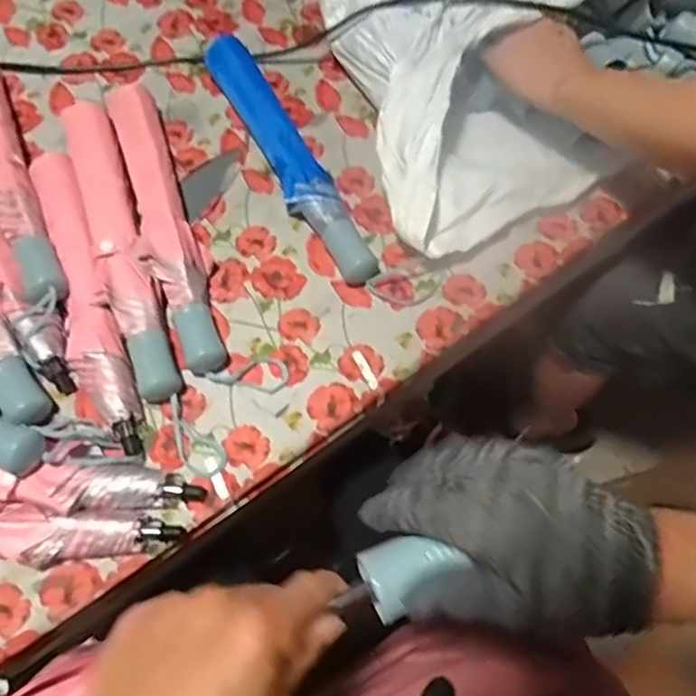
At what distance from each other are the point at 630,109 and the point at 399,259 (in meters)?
0.25

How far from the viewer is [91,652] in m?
0.29

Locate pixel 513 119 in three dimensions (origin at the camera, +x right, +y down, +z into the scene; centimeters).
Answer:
(19.4, -26.7, 70.7)

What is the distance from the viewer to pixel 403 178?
0.61m

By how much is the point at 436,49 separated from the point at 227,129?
252mm

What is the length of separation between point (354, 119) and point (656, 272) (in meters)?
0.41

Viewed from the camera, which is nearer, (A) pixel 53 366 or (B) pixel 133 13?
(A) pixel 53 366

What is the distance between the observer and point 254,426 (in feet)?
1.85

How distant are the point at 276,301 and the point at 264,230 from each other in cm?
8.7

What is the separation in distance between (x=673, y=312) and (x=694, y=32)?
12.71 inches

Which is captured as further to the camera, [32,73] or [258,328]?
[32,73]

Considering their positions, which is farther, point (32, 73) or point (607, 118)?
point (32, 73)

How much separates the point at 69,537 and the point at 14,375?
0.527 ft

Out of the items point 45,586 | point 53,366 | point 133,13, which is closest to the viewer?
point 45,586

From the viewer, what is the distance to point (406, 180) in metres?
0.61

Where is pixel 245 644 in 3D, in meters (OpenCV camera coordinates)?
(-0.044, 0.128, 0.262)

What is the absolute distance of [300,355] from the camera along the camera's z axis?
591 mm

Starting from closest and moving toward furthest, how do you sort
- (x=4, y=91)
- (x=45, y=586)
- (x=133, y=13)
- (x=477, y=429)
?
(x=45, y=586)
(x=4, y=91)
(x=133, y=13)
(x=477, y=429)

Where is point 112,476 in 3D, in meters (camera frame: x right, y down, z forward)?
(-0.200, 0.109, 0.513)

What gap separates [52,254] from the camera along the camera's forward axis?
0.60m

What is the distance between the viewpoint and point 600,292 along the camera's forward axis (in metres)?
0.74

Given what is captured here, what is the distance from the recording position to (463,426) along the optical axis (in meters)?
1.28

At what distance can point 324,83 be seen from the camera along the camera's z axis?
0.74 metres
